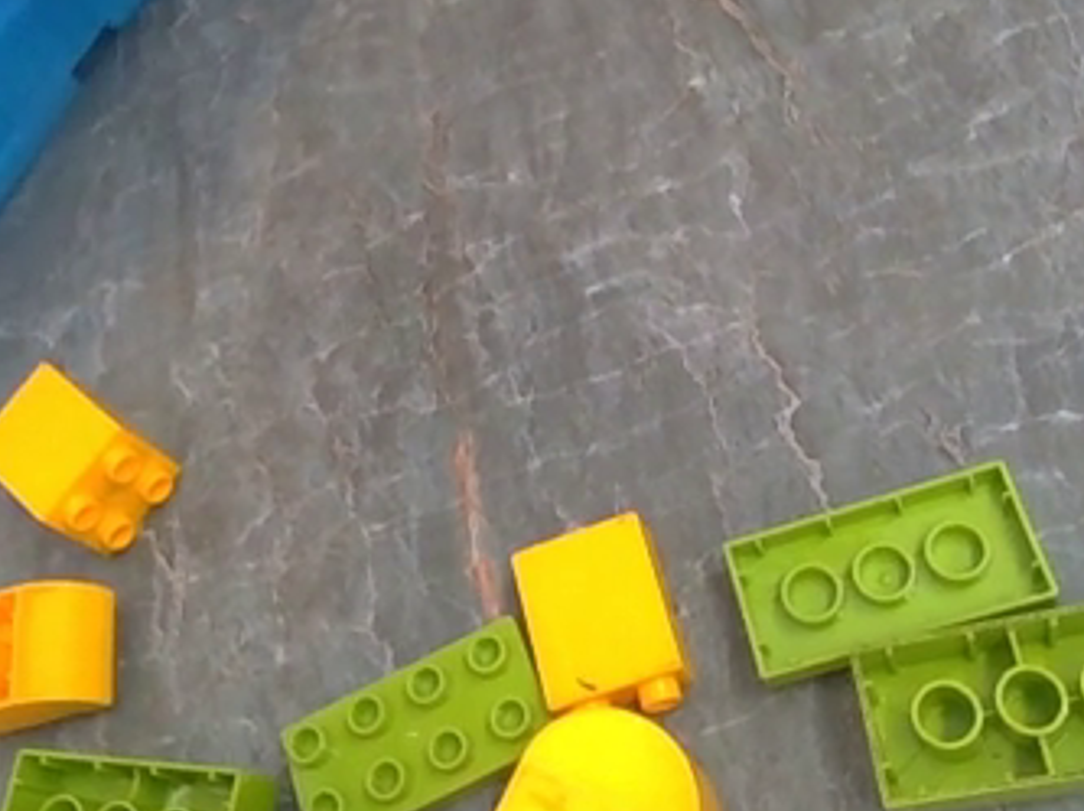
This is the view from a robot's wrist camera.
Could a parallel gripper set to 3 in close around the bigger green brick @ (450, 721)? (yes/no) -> yes
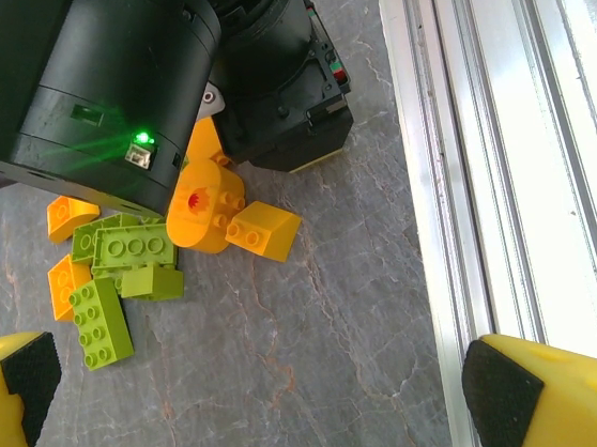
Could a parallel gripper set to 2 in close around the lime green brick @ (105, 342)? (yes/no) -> yes
